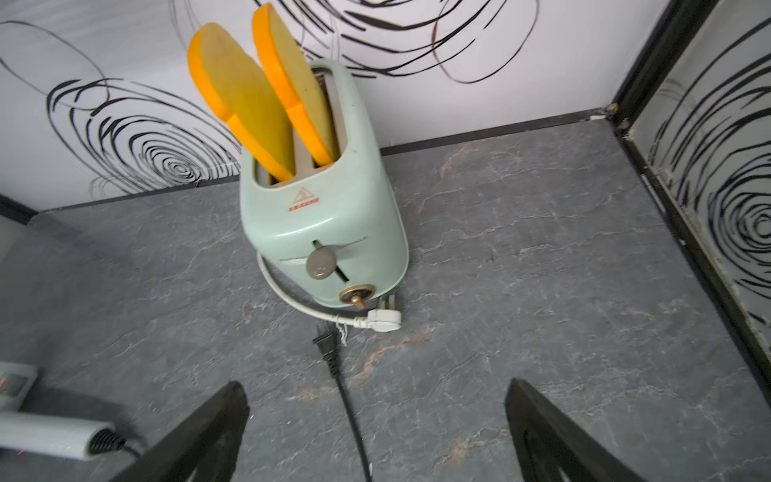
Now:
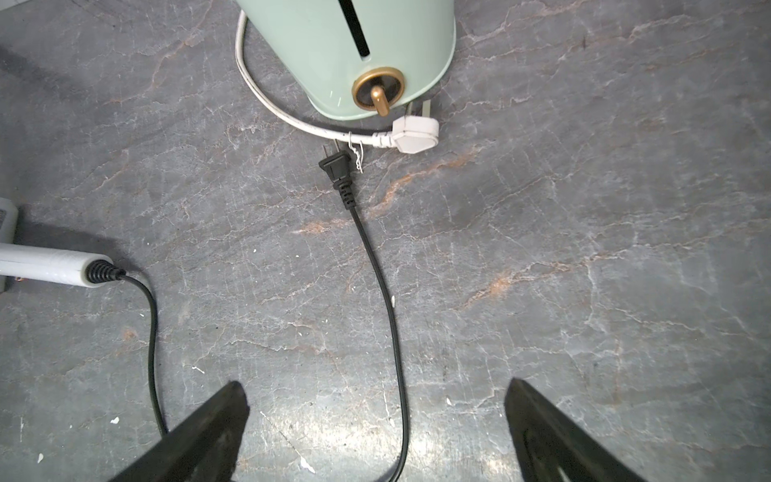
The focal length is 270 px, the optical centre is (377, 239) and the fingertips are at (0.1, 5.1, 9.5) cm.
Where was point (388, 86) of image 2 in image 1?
[363, 293]
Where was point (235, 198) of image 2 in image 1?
[241, 366]
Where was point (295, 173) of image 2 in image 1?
[293, 344]
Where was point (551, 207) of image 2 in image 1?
[488, 378]
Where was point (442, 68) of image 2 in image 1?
[400, 276]
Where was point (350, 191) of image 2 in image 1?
[336, 362]
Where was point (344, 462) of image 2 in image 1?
out of view
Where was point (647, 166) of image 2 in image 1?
[548, 346]
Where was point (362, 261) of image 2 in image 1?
[344, 427]
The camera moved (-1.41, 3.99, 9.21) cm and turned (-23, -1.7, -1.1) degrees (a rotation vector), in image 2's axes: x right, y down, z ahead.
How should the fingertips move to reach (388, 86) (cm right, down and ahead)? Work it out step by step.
Match in image 1: (363, 293)
Lens distortion: small, but non-square pixels can throw off triangulation
Depth by eye ≈ 19.8 cm
Right of the camera ≈ 0.8 cm
Down from the camera ≈ -10.5 cm
Offset = (right, down, depth) - fingertips = (0.8, -10.5, 19.8) - (0.1, 5.1, 9.5) = (0.7, -15.6, 10.3) cm
Would closing now pinch that exact spot? no
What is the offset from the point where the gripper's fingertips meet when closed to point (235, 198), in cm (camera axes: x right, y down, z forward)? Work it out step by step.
Match in image 1: (241, 366)
Lens distortion: small, but non-square pixels can throw off triangulation
Depth by eye ≈ 27.8 cm
Right of the camera ≈ -14.6 cm
Down from the camera ≈ -4.0 cm
Offset = (right, down, depth) - fingertips = (-14.6, -4.0, 27.8) - (0.1, 5.1, 9.5) = (-14.7, -9.1, 18.3) cm
Would closing now pinch that exact spot? no
